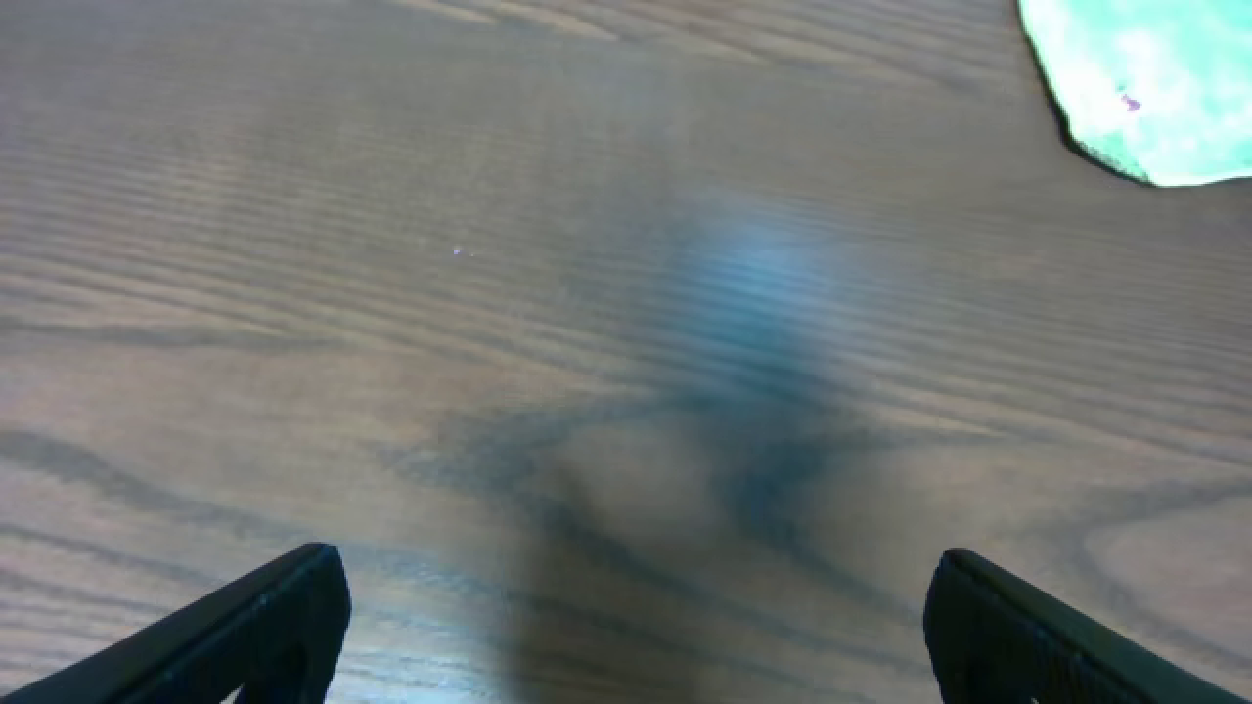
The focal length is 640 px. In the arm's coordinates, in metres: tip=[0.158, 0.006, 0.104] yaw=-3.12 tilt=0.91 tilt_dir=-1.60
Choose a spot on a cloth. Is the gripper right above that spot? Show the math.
Cloth: pixel (1145, 59)
Where the gripper would land: (599, 620)
Offset right in the image ≈ 0.274 m
Offset up in the image ≈ 0.270 m
Image right, in the arm's axes = (cos(yaw), sin(yaw)) = (cos(-3.12), sin(-3.12)) = (-1.000, -0.022)
Image up, in the arm's axes = (-sin(yaw), cos(yaw)) = (0.022, -1.000)
Move = offset right × image right + offset up × image up = 0.274 × (-1.000, -0.022) + 0.270 × (0.022, -1.000) = (-0.268, -0.276) m
Target = tip + move = (0.158, 0.006) + (-0.268, -0.276) = (-0.110, -0.270) m
Length of the move = √((-0.268)² + (-0.276)²) = 0.385 m
Lined up (within 0.02 m)? 0.385 ≥ 0.02, so no
